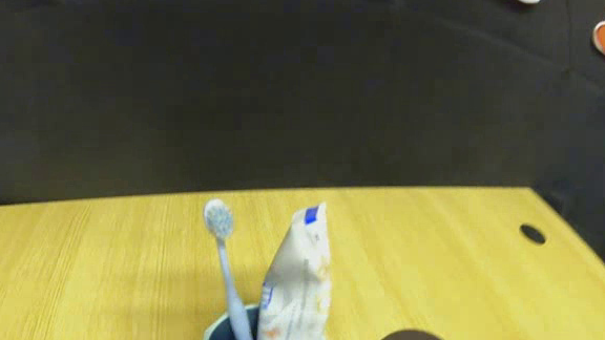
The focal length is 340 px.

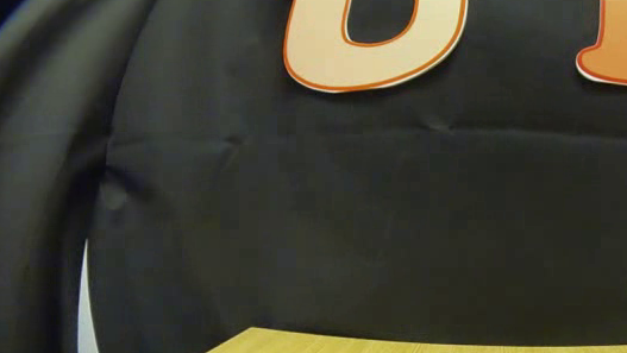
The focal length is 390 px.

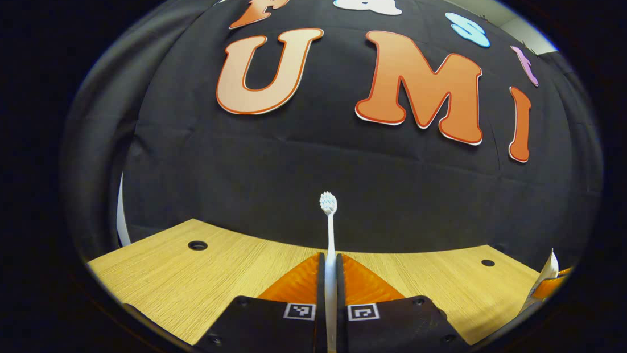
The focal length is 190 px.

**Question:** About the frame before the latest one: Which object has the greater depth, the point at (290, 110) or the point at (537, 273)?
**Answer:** the point at (290, 110)

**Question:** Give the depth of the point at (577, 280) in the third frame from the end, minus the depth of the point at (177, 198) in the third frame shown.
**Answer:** -16.1 cm

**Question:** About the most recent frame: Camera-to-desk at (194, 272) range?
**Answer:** 30.1 cm

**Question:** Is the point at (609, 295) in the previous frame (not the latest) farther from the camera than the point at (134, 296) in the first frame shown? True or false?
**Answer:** true

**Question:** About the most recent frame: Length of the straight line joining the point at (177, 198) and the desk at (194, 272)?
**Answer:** 37.1 cm

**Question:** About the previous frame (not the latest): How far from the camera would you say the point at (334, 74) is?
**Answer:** 54.6 cm

